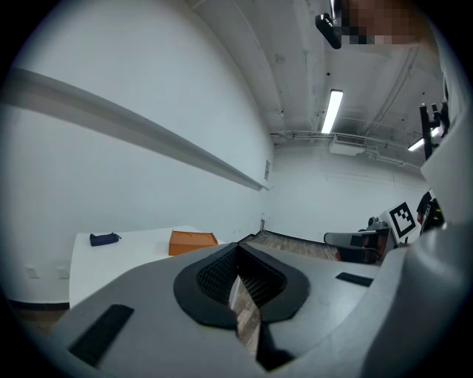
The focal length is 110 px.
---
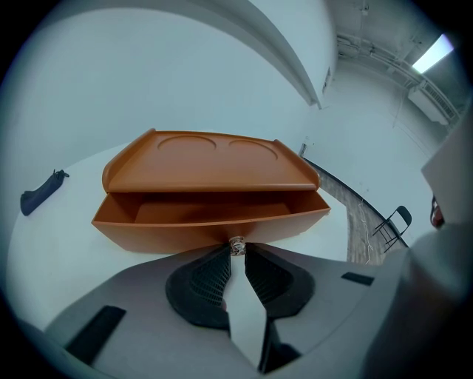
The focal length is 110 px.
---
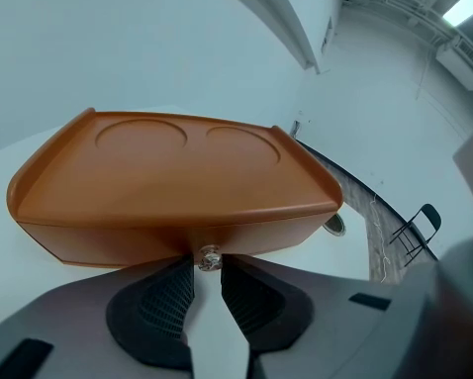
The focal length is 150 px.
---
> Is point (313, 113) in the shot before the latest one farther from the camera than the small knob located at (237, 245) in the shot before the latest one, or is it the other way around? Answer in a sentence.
From the camera's viewpoint, the farther of point (313, 113) in the shot before the latest one and the small knob located at (237, 245) in the shot before the latest one is point (313, 113) in the shot before the latest one.
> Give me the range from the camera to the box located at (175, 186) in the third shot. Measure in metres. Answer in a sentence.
The box located at (175, 186) in the third shot sits 0.09 meters from the camera.
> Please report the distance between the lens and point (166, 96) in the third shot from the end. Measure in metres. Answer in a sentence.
The depth of point (166, 96) in the third shot from the end is 0.59 meters.
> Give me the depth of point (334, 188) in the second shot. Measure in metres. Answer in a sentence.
The scene depth at point (334, 188) in the second shot is 2.05 meters.
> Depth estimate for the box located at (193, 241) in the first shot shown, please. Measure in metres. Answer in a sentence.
The box located at (193, 241) in the first shot shown has a depth from the camera of 0.51 meters.
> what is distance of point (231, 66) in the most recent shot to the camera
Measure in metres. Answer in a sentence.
The distance from the camera to point (231, 66) in the most recent shot is 0.75 meters.
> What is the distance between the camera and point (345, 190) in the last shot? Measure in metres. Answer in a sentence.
The z-distance from the camera to point (345, 190) in the last shot is 2.27 meters.
